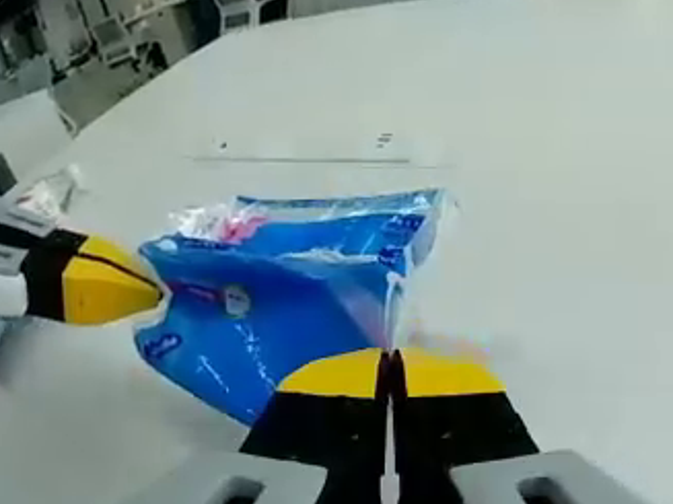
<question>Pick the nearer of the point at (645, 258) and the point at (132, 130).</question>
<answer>The point at (645, 258)</answer>
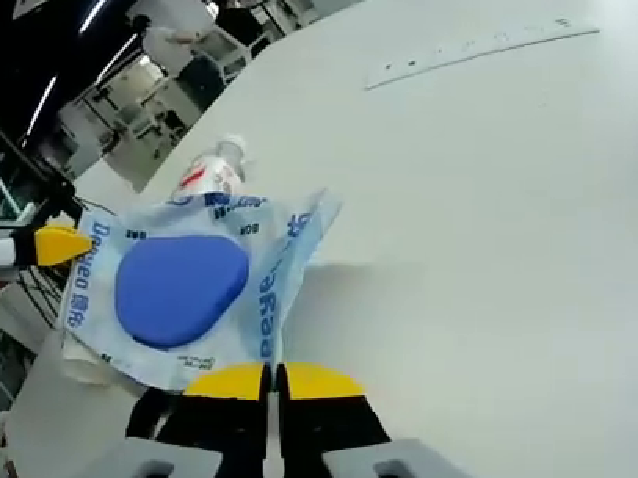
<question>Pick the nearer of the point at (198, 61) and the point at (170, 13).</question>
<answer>The point at (198, 61)</answer>
